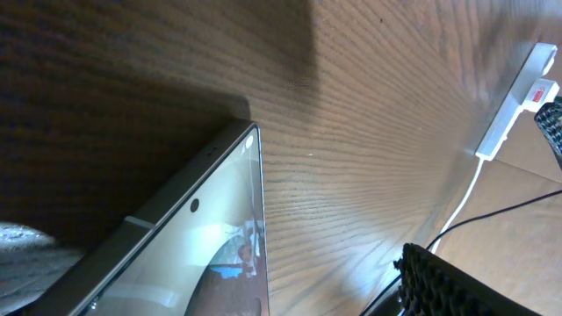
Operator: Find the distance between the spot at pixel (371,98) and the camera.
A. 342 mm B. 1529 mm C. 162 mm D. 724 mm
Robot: C
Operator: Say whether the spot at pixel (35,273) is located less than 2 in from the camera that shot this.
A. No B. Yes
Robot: A
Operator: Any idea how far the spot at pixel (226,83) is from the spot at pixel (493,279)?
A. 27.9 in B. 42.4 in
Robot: B
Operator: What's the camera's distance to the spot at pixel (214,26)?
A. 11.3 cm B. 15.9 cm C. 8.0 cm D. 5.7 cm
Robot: C
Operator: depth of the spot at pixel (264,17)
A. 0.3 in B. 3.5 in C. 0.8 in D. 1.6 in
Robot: B
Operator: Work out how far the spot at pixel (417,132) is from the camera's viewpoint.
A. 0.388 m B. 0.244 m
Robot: B
